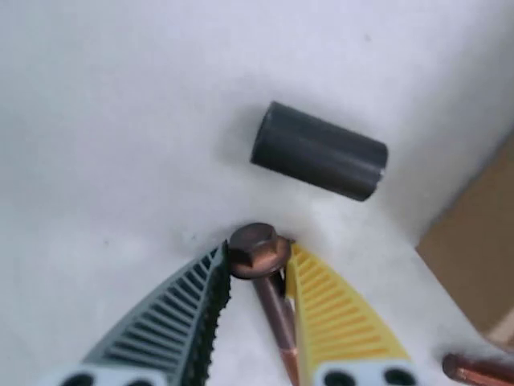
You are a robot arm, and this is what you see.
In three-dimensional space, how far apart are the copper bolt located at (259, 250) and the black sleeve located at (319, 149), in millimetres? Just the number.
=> 36
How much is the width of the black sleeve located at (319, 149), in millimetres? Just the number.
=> 18
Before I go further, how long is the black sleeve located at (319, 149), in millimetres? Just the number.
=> 35
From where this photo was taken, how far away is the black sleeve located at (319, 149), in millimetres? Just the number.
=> 97
